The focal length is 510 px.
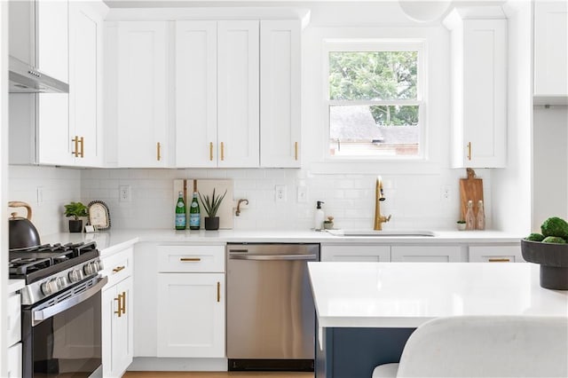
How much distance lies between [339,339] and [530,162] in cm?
243

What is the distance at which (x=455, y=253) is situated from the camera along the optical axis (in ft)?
11.0

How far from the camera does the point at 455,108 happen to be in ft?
12.6

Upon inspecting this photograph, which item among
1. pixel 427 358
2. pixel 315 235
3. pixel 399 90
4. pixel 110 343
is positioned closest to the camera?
pixel 427 358

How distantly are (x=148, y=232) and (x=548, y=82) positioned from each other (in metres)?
2.90

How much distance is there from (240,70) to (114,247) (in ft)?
4.98

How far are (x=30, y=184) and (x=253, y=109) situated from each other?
1531mm

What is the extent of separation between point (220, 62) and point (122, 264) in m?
1.54

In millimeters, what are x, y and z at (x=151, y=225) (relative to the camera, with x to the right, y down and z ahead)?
(-1031, 286, 3977)

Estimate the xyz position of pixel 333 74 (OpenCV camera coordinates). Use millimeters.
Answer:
(394, -918, 4090)

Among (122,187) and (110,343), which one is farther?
(122,187)

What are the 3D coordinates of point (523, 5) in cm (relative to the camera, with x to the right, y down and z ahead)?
(161, -123, 345)

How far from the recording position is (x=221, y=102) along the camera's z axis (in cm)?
362

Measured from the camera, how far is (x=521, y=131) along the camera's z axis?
3479mm

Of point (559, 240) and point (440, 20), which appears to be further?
point (440, 20)

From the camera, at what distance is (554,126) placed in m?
3.68

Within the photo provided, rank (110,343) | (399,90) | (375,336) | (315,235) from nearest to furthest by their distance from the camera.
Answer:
(375,336) < (110,343) < (315,235) < (399,90)

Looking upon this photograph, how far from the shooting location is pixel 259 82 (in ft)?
11.9

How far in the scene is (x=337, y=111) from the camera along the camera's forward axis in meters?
4.09

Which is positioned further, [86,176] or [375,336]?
[86,176]

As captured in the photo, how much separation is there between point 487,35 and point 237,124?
191cm

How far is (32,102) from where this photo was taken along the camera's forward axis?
2689 mm

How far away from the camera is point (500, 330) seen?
1105mm
